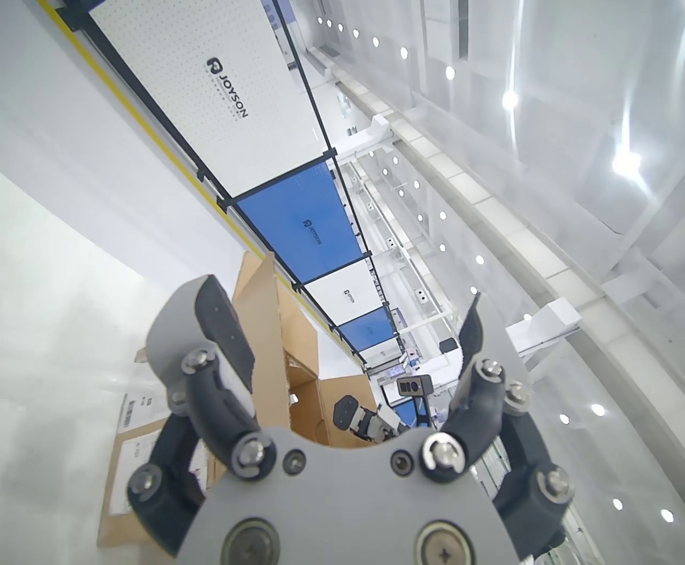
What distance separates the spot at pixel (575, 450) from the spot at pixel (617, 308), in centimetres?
454.0 centimetres
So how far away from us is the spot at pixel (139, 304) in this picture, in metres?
0.397 metres
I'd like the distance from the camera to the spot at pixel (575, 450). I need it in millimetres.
7215 millimetres
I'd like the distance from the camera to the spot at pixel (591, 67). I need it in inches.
194.4 inches
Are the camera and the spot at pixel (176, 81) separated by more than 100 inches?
no
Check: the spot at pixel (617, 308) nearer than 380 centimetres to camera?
no
